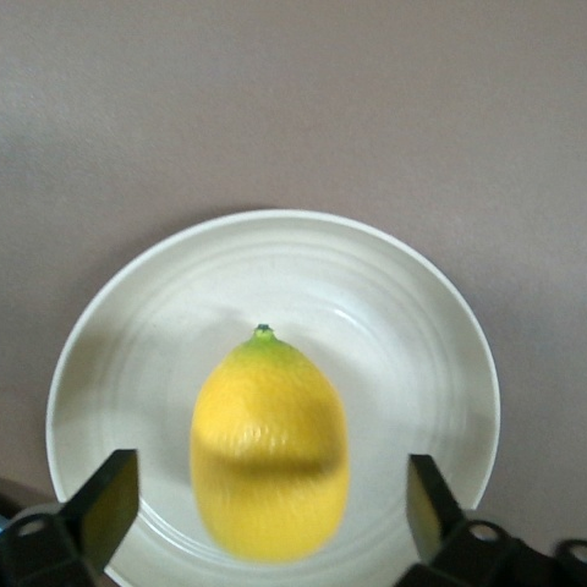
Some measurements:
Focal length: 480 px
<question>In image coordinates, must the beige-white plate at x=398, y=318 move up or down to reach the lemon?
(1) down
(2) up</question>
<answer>1</answer>
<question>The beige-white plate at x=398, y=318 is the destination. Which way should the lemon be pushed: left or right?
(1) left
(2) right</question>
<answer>2</answer>
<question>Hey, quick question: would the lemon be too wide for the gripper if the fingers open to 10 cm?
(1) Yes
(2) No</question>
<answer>2</answer>
